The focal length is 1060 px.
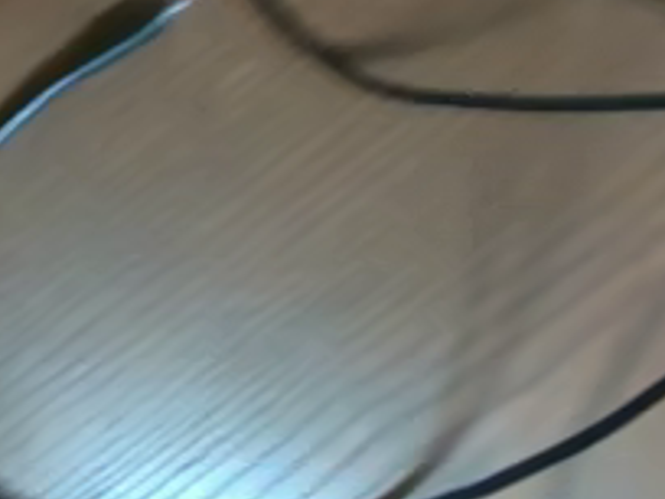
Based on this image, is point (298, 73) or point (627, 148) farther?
point (627, 148)

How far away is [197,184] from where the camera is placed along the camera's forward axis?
0.271 m

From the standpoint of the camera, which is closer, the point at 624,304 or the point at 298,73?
the point at 298,73

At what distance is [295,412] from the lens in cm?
28.5

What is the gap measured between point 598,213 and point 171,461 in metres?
0.142

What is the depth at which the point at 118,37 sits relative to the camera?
0.262 meters

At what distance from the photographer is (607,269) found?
320mm

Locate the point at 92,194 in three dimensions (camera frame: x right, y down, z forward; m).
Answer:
(-0.061, -0.014, 0.261)

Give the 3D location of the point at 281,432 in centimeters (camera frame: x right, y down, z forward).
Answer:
(-1.4, 4.8, 28.4)

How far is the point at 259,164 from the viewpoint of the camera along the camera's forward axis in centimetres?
27.8

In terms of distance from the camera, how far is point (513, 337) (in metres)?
0.310

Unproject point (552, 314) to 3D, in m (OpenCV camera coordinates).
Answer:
(0.062, 0.018, 0.314)

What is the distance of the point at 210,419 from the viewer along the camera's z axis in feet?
0.907

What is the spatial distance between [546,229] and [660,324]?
1.91 inches

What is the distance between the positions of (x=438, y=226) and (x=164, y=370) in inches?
3.37

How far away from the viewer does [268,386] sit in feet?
0.925

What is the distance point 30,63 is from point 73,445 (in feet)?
0.315

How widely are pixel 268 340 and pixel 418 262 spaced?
0.048m

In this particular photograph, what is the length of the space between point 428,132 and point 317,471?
97 millimetres

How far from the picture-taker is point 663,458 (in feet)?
1.087
